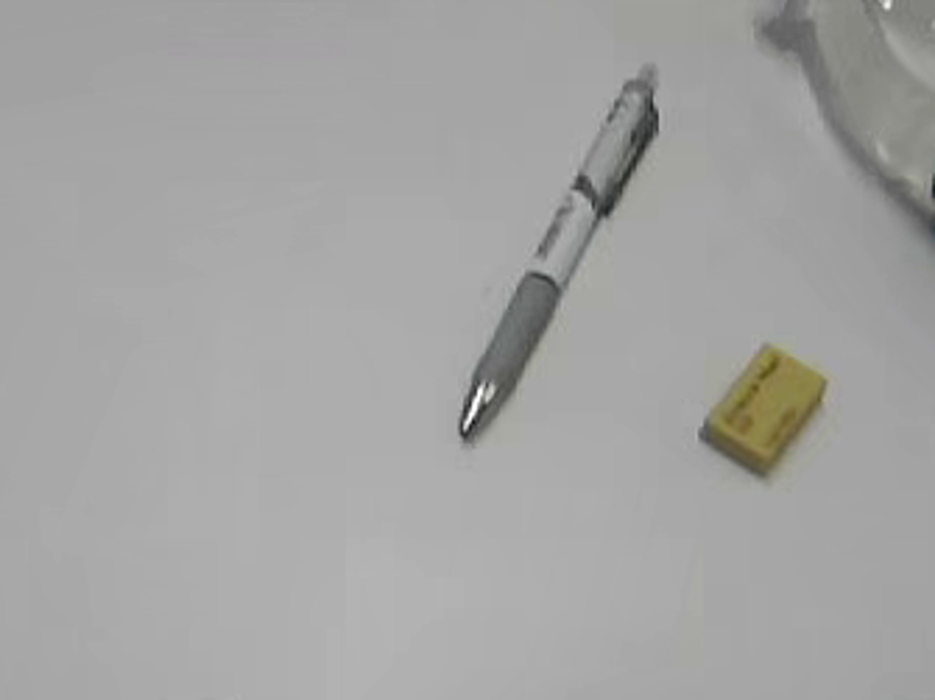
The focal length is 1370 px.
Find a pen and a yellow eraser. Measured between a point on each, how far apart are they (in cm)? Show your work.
Pen: pixel (632, 118), depth ≈ 42.4 cm
Yellow eraser: pixel (777, 394), depth ≈ 37.6 cm
Gap in the image plane ≈ 9.4 cm
Depth gap = 42.4 − 37.6 = 4.8 cm
Distance = √(gap in the image plane² + depth gap²) = √(9.4² + 4.8²) = 10.6 cm
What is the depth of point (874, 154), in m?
0.419
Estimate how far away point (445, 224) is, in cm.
41.6
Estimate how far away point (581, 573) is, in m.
0.361
